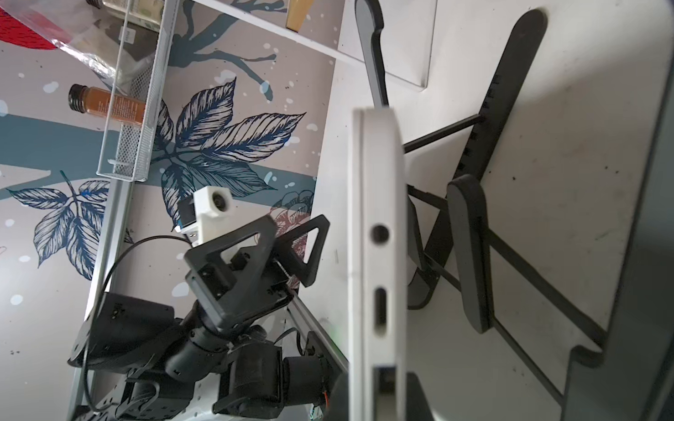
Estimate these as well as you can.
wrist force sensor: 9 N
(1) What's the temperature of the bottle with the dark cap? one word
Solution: Unknown
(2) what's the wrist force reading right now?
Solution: 9 N
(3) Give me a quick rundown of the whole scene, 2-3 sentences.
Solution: The view is turned sideways, with a white work surface on the right and leaf-patterned wallpaper on the left. A black robot arm with an open-frame gripper sits near the wall, and a black folding stand lies on the surface. A slim pale device with a round port and a slot shows edge-on in the middle, and a white mesh basket at upper left has a dark-capped bottle by it.
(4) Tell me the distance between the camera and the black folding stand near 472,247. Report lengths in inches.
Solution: 6.3
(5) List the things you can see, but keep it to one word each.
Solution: Robot, stand, bottle, basket, cable, wallpaper, table
